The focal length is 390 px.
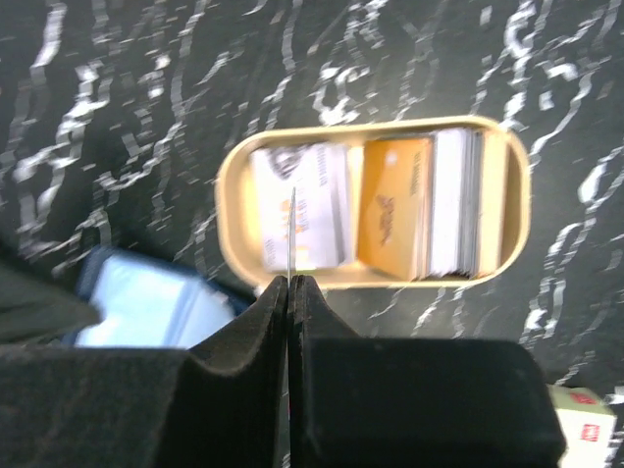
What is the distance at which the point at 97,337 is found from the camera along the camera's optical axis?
28.9cm

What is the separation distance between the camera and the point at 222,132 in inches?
11.29

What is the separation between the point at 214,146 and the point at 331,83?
3.82 inches

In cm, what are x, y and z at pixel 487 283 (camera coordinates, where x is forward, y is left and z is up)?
(27.8, -12.7, -3.6)

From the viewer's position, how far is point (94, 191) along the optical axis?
0.307 meters

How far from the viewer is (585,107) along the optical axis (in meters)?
0.253

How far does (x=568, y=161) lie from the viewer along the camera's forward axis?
25.9cm

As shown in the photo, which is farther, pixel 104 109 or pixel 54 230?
pixel 54 230

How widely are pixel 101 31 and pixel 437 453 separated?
1.150 ft

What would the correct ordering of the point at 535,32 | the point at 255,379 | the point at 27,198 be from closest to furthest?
the point at 255,379 → the point at 535,32 → the point at 27,198

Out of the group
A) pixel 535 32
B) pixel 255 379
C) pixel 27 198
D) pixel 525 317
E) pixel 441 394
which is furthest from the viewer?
pixel 27 198

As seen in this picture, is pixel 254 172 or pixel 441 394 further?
pixel 254 172

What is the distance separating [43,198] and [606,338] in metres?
0.446

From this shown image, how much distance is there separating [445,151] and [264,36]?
152 mm

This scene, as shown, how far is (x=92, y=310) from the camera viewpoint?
280 millimetres

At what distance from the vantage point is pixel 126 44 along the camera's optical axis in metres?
0.286

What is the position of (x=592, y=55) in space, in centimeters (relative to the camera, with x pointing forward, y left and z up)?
(24.8, -18.1, 11.5)

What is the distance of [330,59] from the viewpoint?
26.9 centimetres

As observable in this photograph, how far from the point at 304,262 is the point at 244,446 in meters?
0.207

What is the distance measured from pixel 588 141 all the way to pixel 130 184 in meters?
0.332

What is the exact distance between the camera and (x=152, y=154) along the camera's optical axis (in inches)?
11.66

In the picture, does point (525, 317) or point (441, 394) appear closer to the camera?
point (441, 394)

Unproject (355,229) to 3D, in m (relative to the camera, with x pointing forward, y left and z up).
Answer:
(0.267, -0.030, 0.003)
